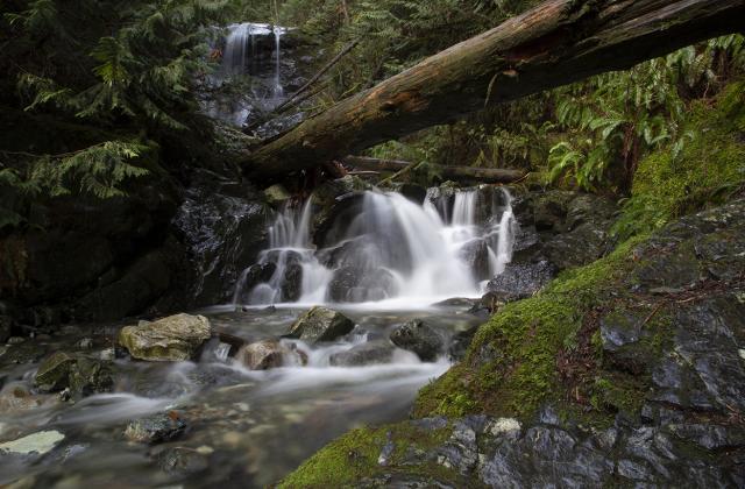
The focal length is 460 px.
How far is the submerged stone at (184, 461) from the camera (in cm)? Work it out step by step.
Edges: (157, 459), (208, 461)
True size ≈ 34.1 cm
Apparent size = √((208 - 157)² + (461 - 459)²) = 51 px
Depth = focal length × true size / apparent size = 460 × 34.1 / 51 = 307.6 cm
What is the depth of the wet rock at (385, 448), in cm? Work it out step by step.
Edges: (391, 431), (380, 465)
True size ≈ 15.9 cm
Apparent size = √((391 - 380)² + (465 - 431)²) = 36 px
Depth = focal length × true size / apparent size = 460 × 15.9 / 36 = 203.2 cm
